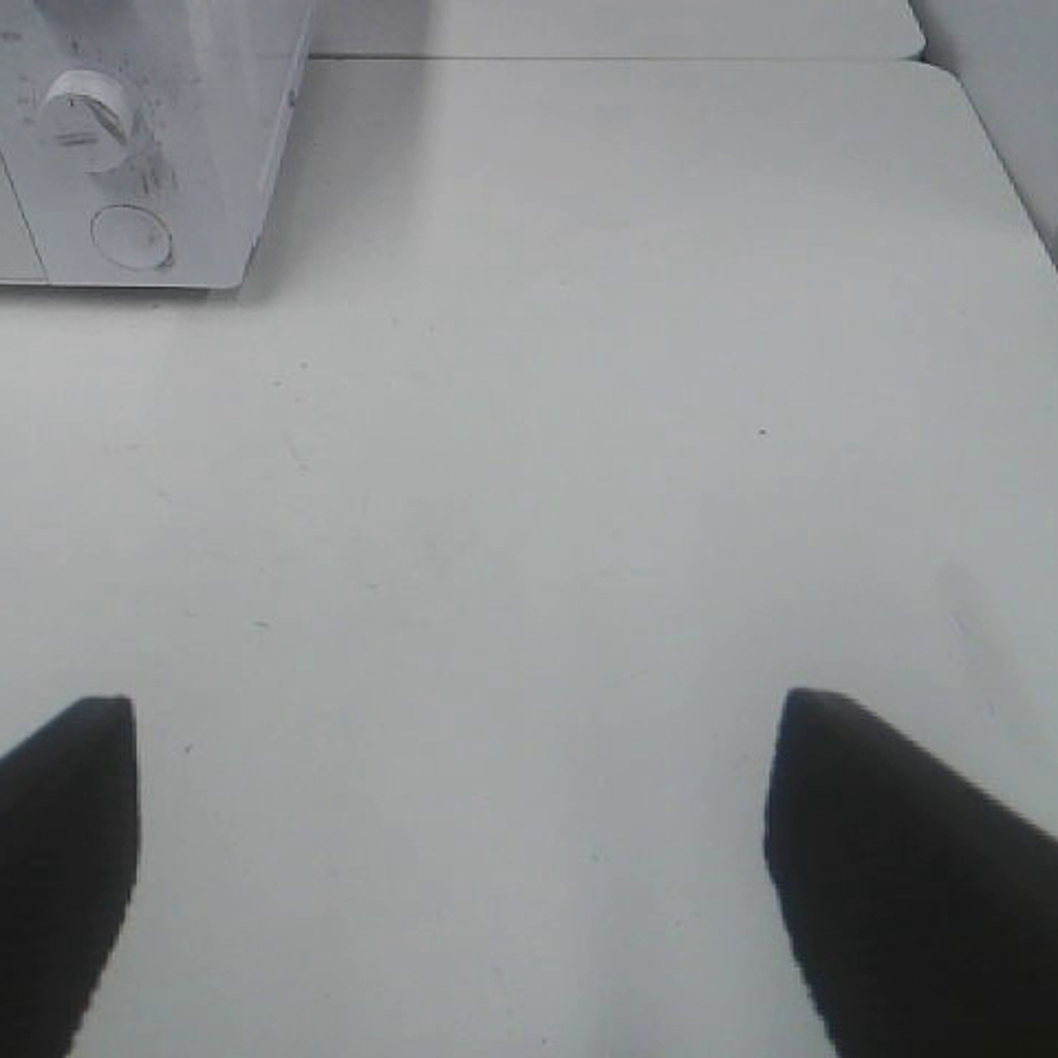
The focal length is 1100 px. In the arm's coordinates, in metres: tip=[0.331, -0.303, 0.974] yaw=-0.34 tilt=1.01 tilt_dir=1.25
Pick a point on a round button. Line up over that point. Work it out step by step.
Round button: pixel (128, 232)
Spot straight below the gripper: below the image
Gap right in the image ≈ -0.144 m
Gap up in the image ≈ 0.345 m
Image right, in the arm's axes = (cos(yaw), sin(yaw)) = (cos(-0.34), sin(-0.34)) = (0.943, -0.333)
Image up, in the arm's axes = (-sin(yaw), cos(yaw)) = (0.333, 0.943)
Move = gap right * image right + gap up * image up = -0.144 * (0.943, -0.333) + 0.345 * (0.333, 0.943) = (-0.021, 0.373) m
New position = tip + move = (0.331, -0.303) + (-0.021, 0.373) = (0.310, 0.070) m
Length of the move = sqrt((-0.021)^2 + 0.373^2) = 0.374 m
Already lined up (within 0.02 m)? 0.374 >= 0.02, so no
